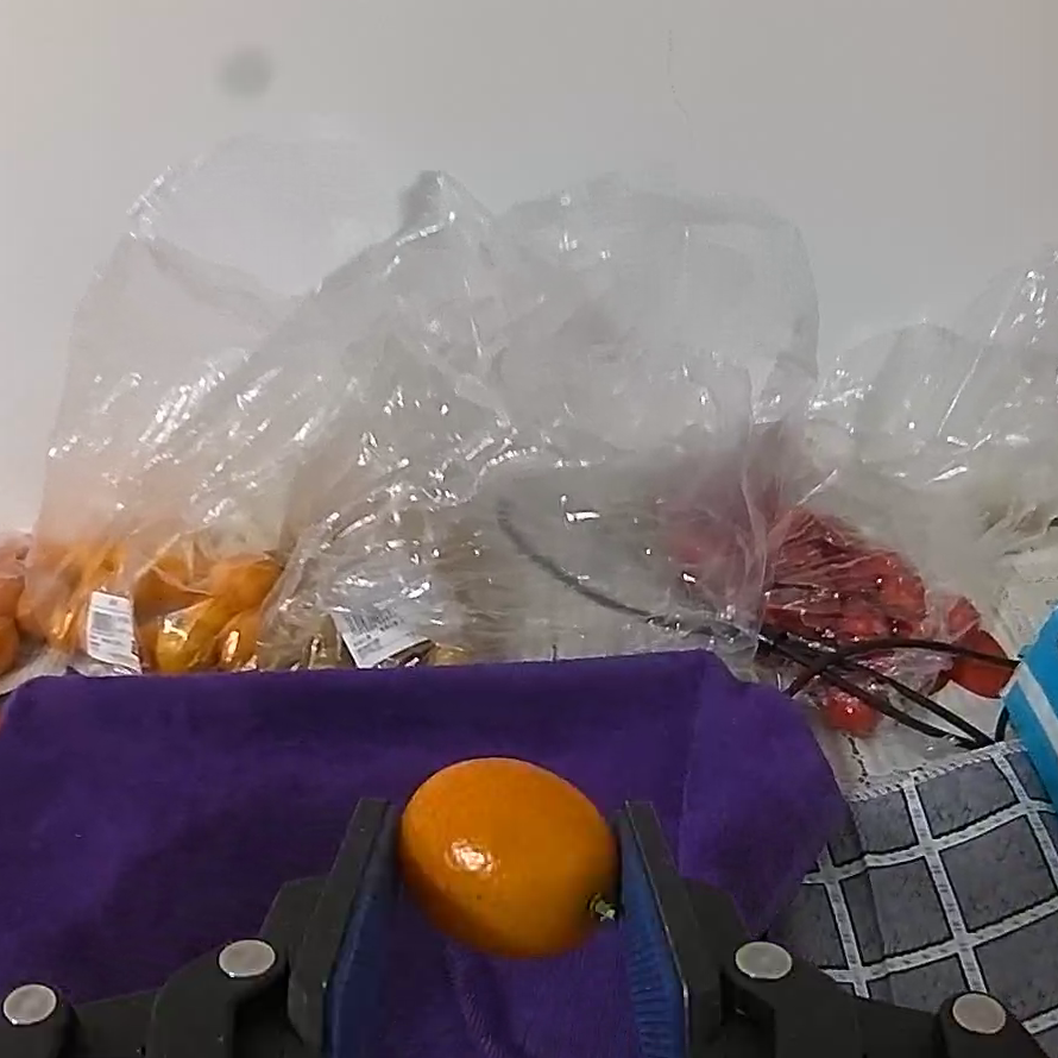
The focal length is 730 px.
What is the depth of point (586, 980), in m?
0.214
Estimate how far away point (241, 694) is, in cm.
29.6
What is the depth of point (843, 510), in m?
0.321
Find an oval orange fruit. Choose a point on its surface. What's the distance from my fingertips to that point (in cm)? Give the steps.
Where the fingertips would meet: pixel (511, 840), depth ≈ 12.9 cm
Oval orange fruit: pixel (507, 855), depth ≈ 10.3 cm
Ahead = object depth − fingertip depth = 10.3 − 12.9 = -2.6 cm
Right of the fingertips ≈ -0.1 cm
Down from the fingertips ≈ -0.5 cm
Distance = √(ahead² + right² + down²) = √((-2.6)² + (-0.1)² + (-0.5)²) = 2.6 cm
